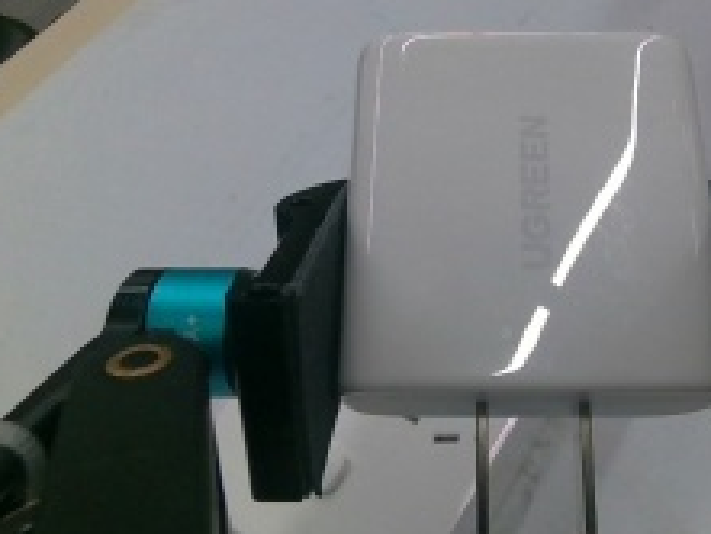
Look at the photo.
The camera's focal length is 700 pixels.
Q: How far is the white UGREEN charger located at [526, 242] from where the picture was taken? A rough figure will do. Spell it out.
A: Ninety-two millimetres
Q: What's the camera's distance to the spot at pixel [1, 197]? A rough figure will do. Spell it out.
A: Three hundred eighty-seven millimetres
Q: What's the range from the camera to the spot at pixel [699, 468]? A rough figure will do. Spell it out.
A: Two hundred eleven millimetres
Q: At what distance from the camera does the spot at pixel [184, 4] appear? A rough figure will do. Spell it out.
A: Four hundred sixty-eight millimetres
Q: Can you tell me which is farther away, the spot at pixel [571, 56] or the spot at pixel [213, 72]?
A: The spot at pixel [213, 72]
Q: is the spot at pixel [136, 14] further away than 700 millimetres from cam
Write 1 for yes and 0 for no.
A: 0
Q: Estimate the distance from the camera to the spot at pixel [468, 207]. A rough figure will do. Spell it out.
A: Ninety-four millimetres
